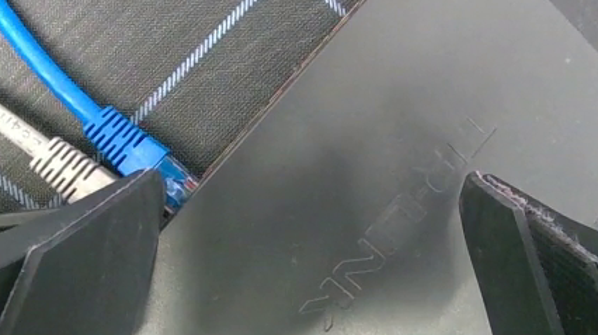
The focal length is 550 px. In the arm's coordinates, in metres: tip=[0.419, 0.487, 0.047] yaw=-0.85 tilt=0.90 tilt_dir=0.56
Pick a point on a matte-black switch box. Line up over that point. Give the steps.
Matte-black switch box: pixel (431, 107)
Spot straight below the gripper: (310, 186)
Offset right in the image ≈ 0.035 m
Offset up in the image ≈ 0.022 m
Image right, in the arm's axes = (cos(yaw), sin(yaw)) = (cos(-0.85), sin(-0.85)) = (0.660, -0.751)
Image up, in the arm's axes = (-sin(yaw), cos(yaw)) = (0.751, 0.660)
Move = offset right · image right + offset up · image up = 0.035 · (0.660, -0.751) + 0.022 · (0.751, 0.660) = (0.040, -0.012) m
New position = tip + move = (0.419, 0.487) + (0.040, -0.012) = (0.459, 0.475) m
Distance to move = √(0.040² + (-0.012)²) = 0.042 m
Lined up before moving (within 0.02 m)? 0.042 ≥ 0.02, so no
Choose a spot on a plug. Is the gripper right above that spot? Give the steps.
Plug: pixel (132, 152)
Spot straight below the gripper: (310, 186)
Offset right in the image ≈ -0.048 m
Offset up in the image ≈ 0.009 m
Image right, in the arm's axes = (cos(yaw), sin(yaw)) = (cos(-0.85), sin(-0.85)) = (0.660, -0.751)
Image up, in the arm's axes = (-sin(yaw), cos(yaw)) = (0.751, 0.660)
Move = offset right · image right + offset up · image up = -0.048 · (0.660, -0.751) + 0.009 · (0.751, 0.660) = (-0.025, 0.042) m
New position = tip + move = (0.419, 0.487) + (-0.025, 0.042) = (0.394, 0.529) m
Distance to move = √((-0.025)² + 0.042²) = 0.049 m
Lined up (within 0.02 m)? 0.049 ≥ 0.02, so no
